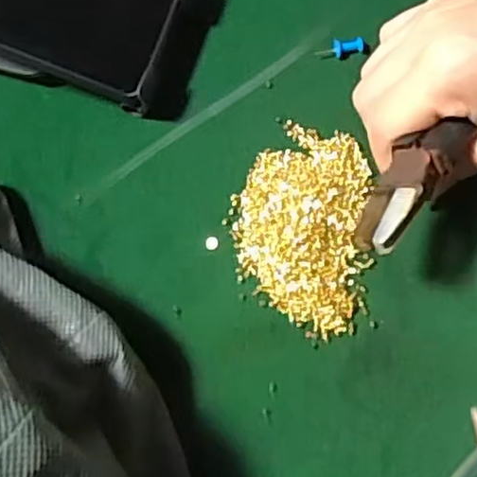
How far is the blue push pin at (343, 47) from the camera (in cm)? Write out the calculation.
Endpoints: (316, 52), (370, 46)
Actual span ≈ 2.5 cm
Apparent span = sqrt((370 - 316)^2 + (52 - 46)^2) = 54 px
Focal length ≈ 690 px
Depth = focal length * actual span / apparent span = 690 * 2.5 / 54 = 31.9 cm
